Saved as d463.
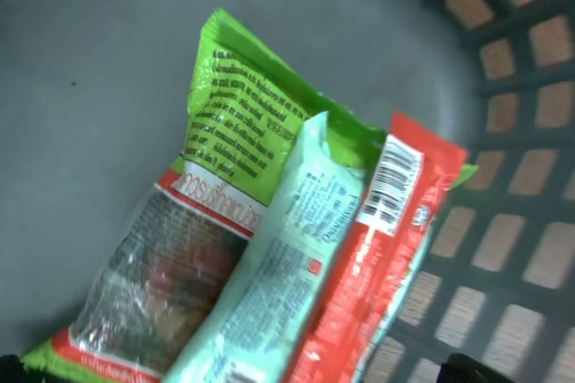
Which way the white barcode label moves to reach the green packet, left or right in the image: left.
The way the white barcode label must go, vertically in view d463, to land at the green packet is down.
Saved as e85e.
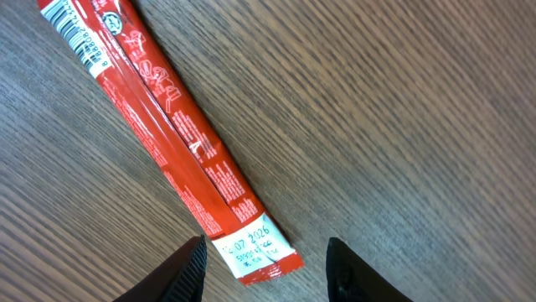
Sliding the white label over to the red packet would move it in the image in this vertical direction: up.
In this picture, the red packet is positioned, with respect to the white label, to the left.
